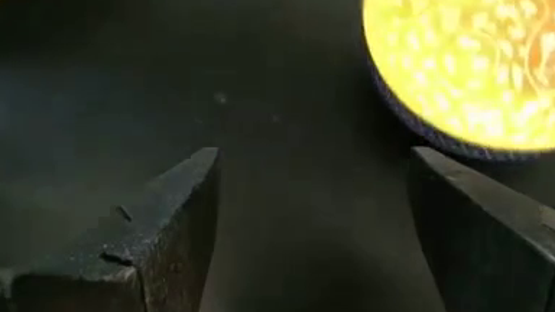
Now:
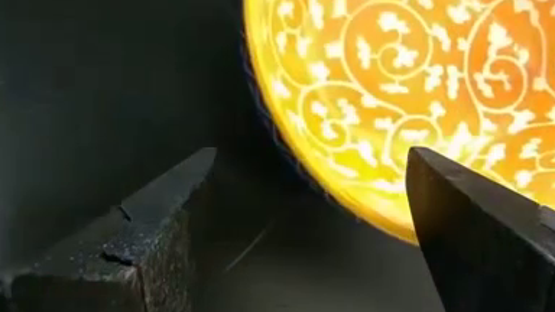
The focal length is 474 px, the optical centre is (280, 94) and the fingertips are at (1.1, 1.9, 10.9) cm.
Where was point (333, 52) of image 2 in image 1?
[428, 65]
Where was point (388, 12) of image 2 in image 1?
[463, 35]
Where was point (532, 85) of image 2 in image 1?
out of view
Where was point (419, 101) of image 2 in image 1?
[493, 91]
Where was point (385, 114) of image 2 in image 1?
[468, 102]
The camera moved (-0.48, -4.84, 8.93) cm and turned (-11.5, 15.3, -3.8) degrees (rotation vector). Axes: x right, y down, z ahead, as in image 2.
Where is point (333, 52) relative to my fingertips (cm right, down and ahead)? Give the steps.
In image 1: (428, 65)
Lens distortion: small
Corrected for the turn = (428, 65) rotated by (11.5, -15.3, 3.8) degrees = (304, -24)
Shift in y = -24 - 52 = -76 px
Pixels from centre = -24 - 94 = -118 px
Depth = (focal length × move down - pixels from centre × move ahead) / shift = (474 × (-4.84) - (-118) × 8.93) / (-76) = (-2294.16 - (-1053.74)) / (-76) = -1240.42 / (-76) = 16.3 cm
Right of the camera = (x - centre x) × depth / focal length = (333 - 280) × 16.3 / 474 = 1.8 cm
Down from the camera = (y - centre y) × depth / focal length = (52 - 94) × 16.3 / 474 = -1.4 cm
Offset = (right, down, depth) - fingertips = (1.8, -1.4, 16.3) - (1.1, 1.9, 10.9) = (0.7, -3.3, 5.4) cm
Between the fingers? no
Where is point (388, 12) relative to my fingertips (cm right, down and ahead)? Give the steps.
In image 1: (463, 35)
Lens distortion: small
Corrected for the turn = (463, 35) rotated by (11.5, -15.3, 3.8) degrees = (339, -51)
Shift in y = -51 - 12 = -63 px
Pixels from centre = -51 - 94 = -145 px
Depth = (focal length × move down - pixels from centre × move ahead) / shift = (474 × (-4.84) - (-145) × 8.93) / (-63) = (-2294.16 - (-1294.85)) / (-63) = -999.31 / (-63) = 15.9 cm
Right of the camera = (x - centre x) × depth / focal length = (388 - 280) × 15.9 / 474 = 3.6 cm
Down from the camera = (y - centre y) × depth / focal length = (12 - 94) × 15.9 / 474 = -2.8 cm
Offset = (right, down, depth) - fingertips = (3.6, -2.8, 15.9) - (1.1, 1.9, 10.9) = (2.5, -4.7, 5.0) cm
Between the fingers? no
